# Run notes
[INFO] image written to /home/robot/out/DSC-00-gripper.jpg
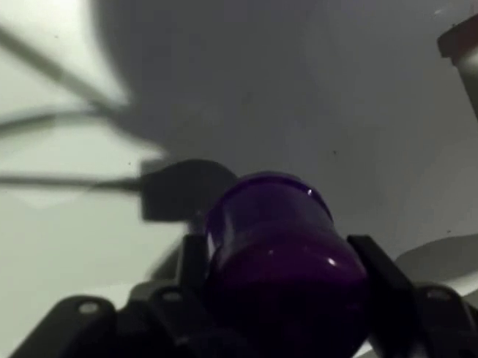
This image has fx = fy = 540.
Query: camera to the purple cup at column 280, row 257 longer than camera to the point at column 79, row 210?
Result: no
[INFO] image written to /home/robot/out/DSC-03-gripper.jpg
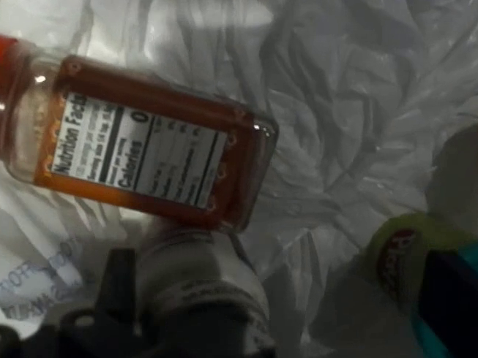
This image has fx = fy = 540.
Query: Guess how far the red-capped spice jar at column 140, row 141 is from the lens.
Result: The red-capped spice jar at column 140, row 141 sits about 167 millimetres away.
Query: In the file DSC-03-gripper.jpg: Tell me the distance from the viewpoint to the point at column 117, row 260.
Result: Estimated at 141 millimetres.
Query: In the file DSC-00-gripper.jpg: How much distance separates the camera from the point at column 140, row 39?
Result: Around 206 millimetres.
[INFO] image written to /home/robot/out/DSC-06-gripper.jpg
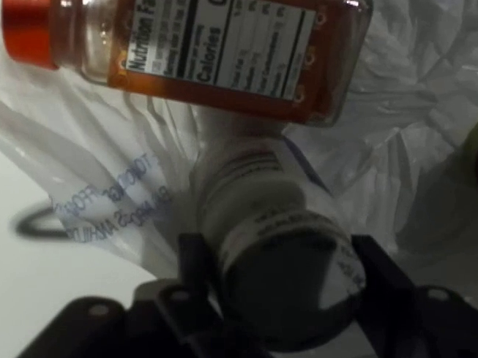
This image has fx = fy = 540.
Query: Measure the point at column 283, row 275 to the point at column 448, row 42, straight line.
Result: That's roughly 118 millimetres.
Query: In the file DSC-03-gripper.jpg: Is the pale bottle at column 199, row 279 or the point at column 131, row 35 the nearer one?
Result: The pale bottle at column 199, row 279.
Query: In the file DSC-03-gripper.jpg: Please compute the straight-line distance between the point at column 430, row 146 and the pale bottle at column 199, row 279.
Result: The distance is about 120 millimetres.
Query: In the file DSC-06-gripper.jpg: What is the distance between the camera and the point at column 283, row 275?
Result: Estimated at 140 millimetres.
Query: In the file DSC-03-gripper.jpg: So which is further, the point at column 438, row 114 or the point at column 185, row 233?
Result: The farther one is the point at column 438, row 114.
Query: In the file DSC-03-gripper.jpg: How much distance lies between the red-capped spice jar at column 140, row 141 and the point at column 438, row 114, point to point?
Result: Around 120 millimetres, point to point.
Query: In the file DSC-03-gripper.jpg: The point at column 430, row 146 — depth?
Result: I'd estimate 226 millimetres.
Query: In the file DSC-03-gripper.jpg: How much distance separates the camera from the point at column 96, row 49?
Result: That's 192 millimetres.
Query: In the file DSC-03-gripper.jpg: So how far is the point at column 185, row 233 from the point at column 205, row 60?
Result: Around 70 millimetres.
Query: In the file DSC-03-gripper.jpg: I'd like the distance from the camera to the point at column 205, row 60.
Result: Close to 206 millimetres.
